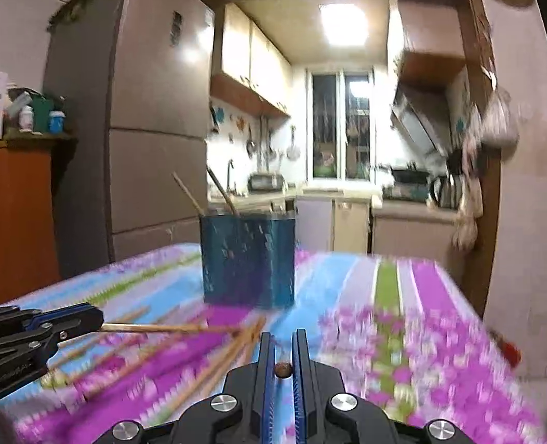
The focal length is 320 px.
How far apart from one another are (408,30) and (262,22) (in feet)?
4.752

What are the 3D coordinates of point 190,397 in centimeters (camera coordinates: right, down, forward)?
(-7.5, 15.2, 24.5)

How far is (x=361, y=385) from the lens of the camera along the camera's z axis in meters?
0.260

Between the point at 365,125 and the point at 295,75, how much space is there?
1008 millimetres

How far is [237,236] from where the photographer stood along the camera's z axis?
45.3 cm

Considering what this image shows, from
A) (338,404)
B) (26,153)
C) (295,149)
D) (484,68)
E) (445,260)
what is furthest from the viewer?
(295,149)

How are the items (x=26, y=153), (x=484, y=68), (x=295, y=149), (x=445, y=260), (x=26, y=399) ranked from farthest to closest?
1. (x=295, y=149)
2. (x=445, y=260)
3. (x=484, y=68)
4. (x=26, y=153)
5. (x=26, y=399)

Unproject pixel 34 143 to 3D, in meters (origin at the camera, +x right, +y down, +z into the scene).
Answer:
(-0.805, -0.292, 0.838)

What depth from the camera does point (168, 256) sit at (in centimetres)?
82.0

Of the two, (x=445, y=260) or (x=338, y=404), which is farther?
(x=445, y=260)

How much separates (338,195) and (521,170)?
2.064m

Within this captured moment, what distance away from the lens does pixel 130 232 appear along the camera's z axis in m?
1.017

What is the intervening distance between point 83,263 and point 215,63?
157.8 centimetres

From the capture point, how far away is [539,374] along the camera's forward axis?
3.637 feet

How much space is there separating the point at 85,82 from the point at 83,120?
15.3 centimetres

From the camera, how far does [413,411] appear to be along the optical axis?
213 mm

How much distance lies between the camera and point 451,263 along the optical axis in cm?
148.9

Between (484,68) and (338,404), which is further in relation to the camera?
(484,68)

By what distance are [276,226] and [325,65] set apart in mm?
3574

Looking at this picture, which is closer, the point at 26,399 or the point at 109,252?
the point at 26,399

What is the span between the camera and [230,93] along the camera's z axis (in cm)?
251.4

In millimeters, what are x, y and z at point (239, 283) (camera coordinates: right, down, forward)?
(-50, 90, 462)

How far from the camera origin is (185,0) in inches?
44.12
